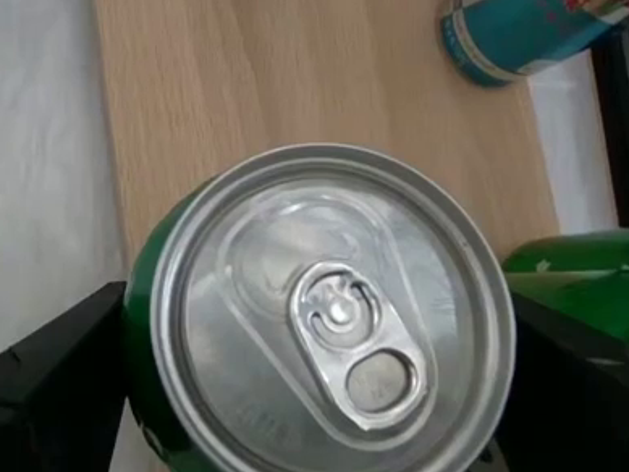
true distance the spot at (214,320) to the upright green can at pixel (322,332) - 16 millimeters
Euclidean distance the spot at (461,261) to the spot at (272,230) - 31 millimeters
camera depth of the upright green can at pixel (322,332) - 78 millimeters
